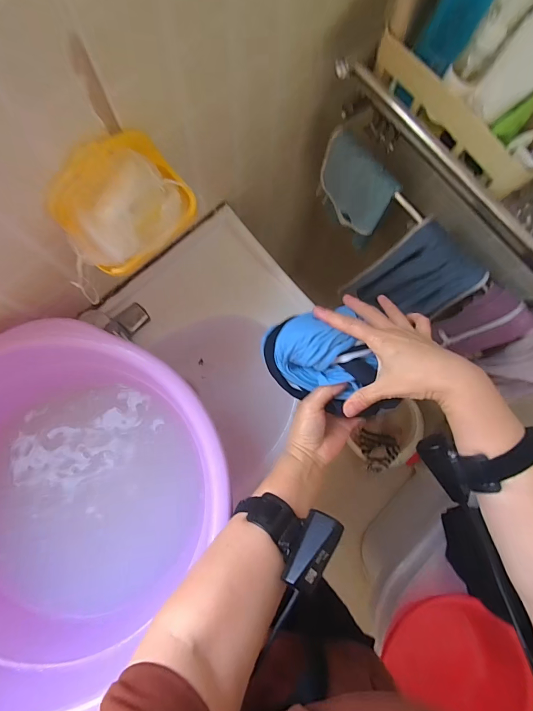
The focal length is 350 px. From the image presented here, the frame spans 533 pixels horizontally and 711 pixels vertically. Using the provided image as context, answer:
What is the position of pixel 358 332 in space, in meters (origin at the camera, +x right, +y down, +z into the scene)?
(0.104, -0.026, 0.401)

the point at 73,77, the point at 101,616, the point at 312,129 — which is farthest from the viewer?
the point at 312,129

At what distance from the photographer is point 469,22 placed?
14.80 inches

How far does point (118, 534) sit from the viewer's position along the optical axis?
0.533 meters

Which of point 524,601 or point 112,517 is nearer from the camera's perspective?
point 524,601

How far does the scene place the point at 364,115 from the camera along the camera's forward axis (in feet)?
1.942

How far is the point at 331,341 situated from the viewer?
402 millimetres

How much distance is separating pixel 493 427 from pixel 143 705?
1.121 ft

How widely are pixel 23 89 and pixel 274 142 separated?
0.378 meters

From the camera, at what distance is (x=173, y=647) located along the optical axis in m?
0.267

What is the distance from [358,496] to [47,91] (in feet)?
3.986

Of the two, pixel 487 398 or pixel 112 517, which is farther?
pixel 112 517

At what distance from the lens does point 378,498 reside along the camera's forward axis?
1166 mm

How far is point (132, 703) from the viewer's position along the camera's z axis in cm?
22.5

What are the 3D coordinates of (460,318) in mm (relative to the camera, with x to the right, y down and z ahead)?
(346, -67, 634)

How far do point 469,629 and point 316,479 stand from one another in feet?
2.408

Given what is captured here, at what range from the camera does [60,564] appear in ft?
1.672

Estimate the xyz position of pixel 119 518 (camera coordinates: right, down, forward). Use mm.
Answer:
(-223, 246, 537)

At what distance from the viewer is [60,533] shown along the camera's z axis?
51.9 cm

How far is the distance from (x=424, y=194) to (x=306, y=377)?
0.475 m

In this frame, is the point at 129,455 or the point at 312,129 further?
the point at 312,129

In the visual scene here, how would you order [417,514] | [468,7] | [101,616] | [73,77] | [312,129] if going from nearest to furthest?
[73,77] → [468,7] → [101,616] → [312,129] → [417,514]

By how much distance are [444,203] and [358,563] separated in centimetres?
107.3
